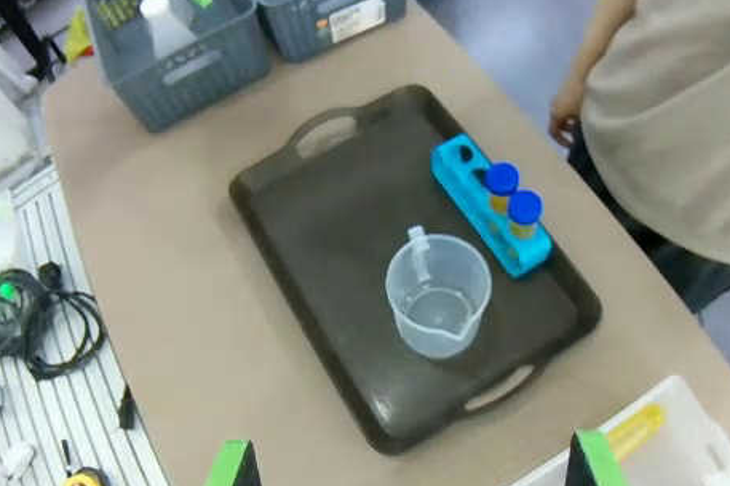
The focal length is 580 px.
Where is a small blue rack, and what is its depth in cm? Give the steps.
Position in the image: (459, 160)
Opposite edges: (444, 143), (536, 265)
Apparent span = sqrt((536 - 444)**2 + (265 - 143)**2) = 153 px
Real span ~ 17.4 cm
Depth = focal length * real span / apparent span = 580 * 17.4 / 153 = 66.0 cm
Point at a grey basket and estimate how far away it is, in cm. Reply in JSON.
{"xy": [296, 21], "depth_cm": 71.1}
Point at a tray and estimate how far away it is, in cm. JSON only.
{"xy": [328, 205], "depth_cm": 68.9}
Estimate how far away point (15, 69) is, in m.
1.87
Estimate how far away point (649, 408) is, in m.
0.53
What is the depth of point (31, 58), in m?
2.03
